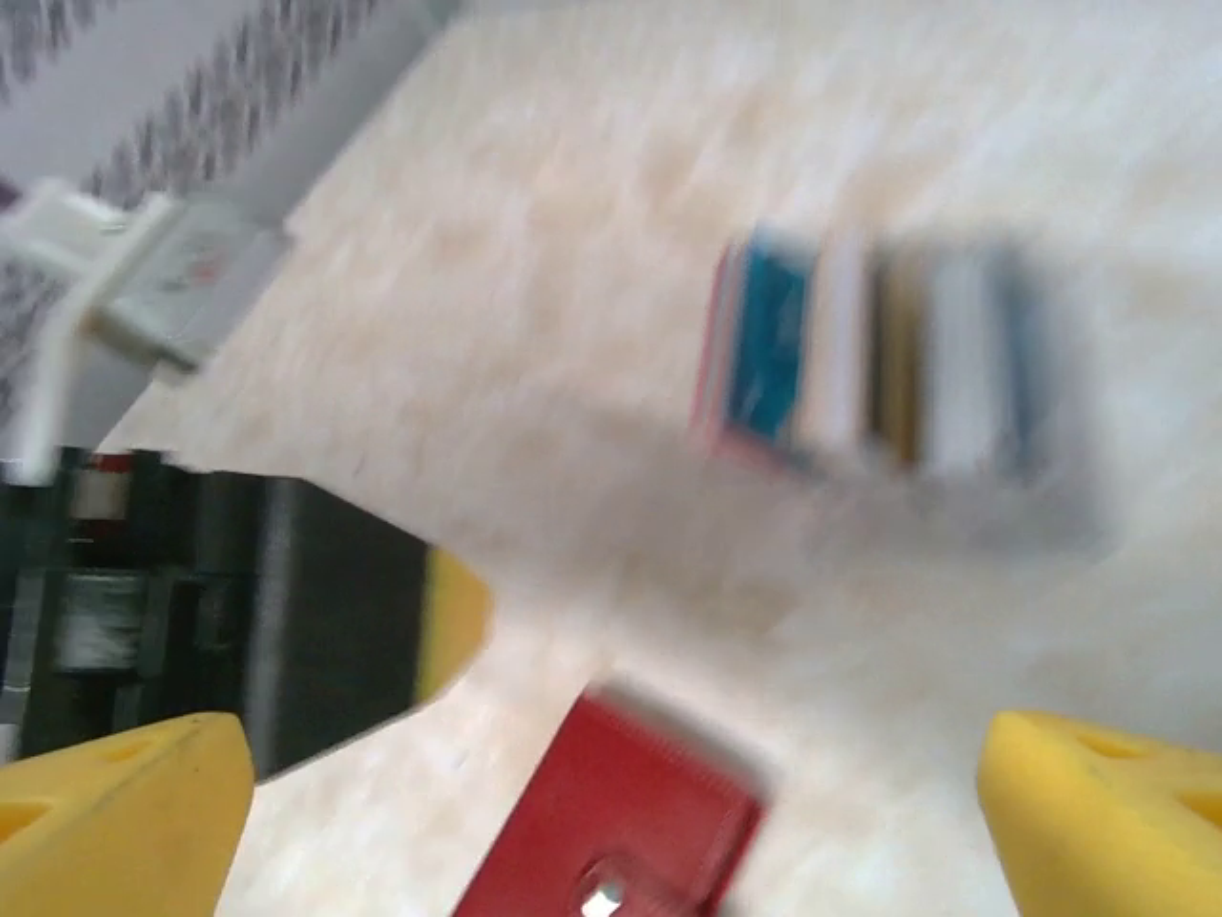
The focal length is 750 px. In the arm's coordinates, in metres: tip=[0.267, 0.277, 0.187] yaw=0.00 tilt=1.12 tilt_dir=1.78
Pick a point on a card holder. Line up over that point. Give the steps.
Card holder: at (611, 841)
Going straight down, the gripper lands at: (851, 897)
Error right in the picture: about -0.072 m
Error up in the picture: about 0.019 m
Picture right, in the arm's axes = (cos(yaw), sin(yaw)) = (cos(0.00), sin(0.00)) = (1.000, 0.000)
Picture up, in the arm's axes = (-sin(yaw), cos(yaw)) = (0.000, 1.000)
Move = error right * picture right + error up * picture up = -0.072 * (1.000, 0.000) + 0.019 * (0.000, 1.000) = (-0.072, 0.019) m
Goal = tip + move = (0.267, 0.277) + (-0.072, 0.019) = (0.195, 0.296) m
Distance to move = sqrt((-0.072)^2 + 0.019^2) = 0.074 m
Lined up to begin with (within 0.02 m)? 0.074 >= 0.02, so no
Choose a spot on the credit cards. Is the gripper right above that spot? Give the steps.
Credit cards: at (774, 344)
Going straight down, the gripper lands at: (851, 897)
Error right in the picture: about 0.016 m, ignoring height (the point only appears left of the landing spot because of the viewpoint)
Error up in the picture: about 0.158 m
Picture right, in the arm's axes = (cos(yaw), sin(yaw)) = (cos(0.00), sin(0.00)) = (1.000, 0.000)
Picture up, in the arm's axes = (-sin(yaw), cos(yaw)) = (0.000, 1.000)
Move = error right * picture right + error up * picture up = 0.016 * (1.000, 0.000) + 0.158 * (0.000, 1.000) = (0.016, 0.158) m
Goal = tip + move = (0.267, 0.277) + (0.016, 0.158) = (0.283, 0.435) m
Distance to move = sqrt(0.016^2 + 0.158^2) = 0.159 m
Lined up (within 0.02 m)? 0.159 >= 0.02, so no
